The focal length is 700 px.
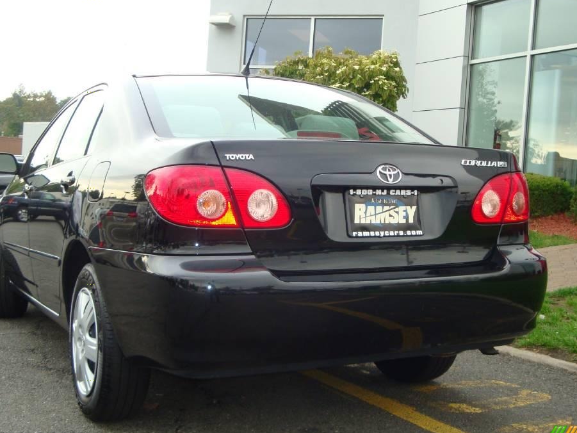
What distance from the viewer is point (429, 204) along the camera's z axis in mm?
2872

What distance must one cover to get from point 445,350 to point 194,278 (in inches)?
43.2

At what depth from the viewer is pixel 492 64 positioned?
45.3 ft

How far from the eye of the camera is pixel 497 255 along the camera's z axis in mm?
2976

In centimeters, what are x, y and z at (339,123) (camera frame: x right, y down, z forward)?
(26, -46, 351)

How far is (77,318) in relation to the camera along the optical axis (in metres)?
3.23

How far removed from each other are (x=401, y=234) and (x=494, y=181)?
0.59 metres

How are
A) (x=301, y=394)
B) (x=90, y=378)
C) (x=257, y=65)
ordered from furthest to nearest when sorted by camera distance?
1. (x=257, y=65)
2. (x=301, y=394)
3. (x=90, y=378)

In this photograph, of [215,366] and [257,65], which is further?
[257,65]

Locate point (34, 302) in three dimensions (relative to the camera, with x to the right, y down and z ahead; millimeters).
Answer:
(-1495, 504, 4146)

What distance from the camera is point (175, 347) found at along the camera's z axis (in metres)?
2.49

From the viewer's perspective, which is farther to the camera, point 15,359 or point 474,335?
point 15,359

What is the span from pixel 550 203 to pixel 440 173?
8894mm

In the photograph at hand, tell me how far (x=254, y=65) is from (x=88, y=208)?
52.5 ft

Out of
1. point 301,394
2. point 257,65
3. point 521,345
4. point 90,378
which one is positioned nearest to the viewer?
point 90,378

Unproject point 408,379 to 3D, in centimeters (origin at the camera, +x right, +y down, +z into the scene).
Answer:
(66, 90, 387)

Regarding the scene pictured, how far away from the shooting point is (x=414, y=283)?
8.84ft

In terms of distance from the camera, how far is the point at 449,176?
2.93 meters

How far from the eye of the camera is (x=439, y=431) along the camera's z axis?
311 centimetres

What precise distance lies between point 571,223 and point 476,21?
17.8 ft

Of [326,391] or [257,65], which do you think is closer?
[326,391]

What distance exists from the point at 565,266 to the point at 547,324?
262 centimetres

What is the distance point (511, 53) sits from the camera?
13.4 meters
